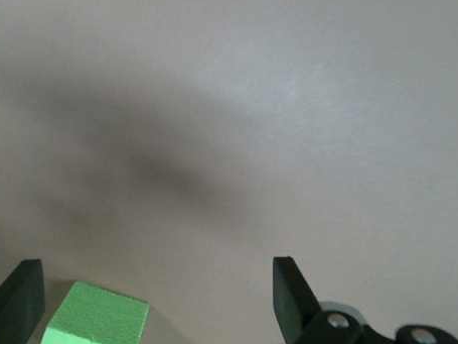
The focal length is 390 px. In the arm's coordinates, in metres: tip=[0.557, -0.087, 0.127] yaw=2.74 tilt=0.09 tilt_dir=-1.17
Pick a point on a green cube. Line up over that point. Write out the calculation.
Green cube: pixel (96, 325)
Where the gripper would land: (179, 192)
Offset right in the picture ≈ -0.053 m
Offset up in the picture ≈ -0.078 m
Picture right, in the arm's axes = (cos(yaw), sin(yaw)) = (cos(2.74), sin(2.74)) = (-0.920, 0.391)
Picture up, in the arm's axes = (-sin(yaw), cos(yaw)) = (-0.391, -0.920)
Move = offset right × picture right + offset up × picture up = -0.053 × (-0.920, 0.391) + (-0.078) × (-0.391, -0.920) = (0.079, 0.051) m
Goal = tip + move = (0.557, -0.087) + (0.079, 0.051) = (0.636, -0.036) m
Length of the move = √(0.079² + 0.051²) = 0.094 m
Already lined up (within 0.02 m)? 0.094 ≥ 0.02, so no
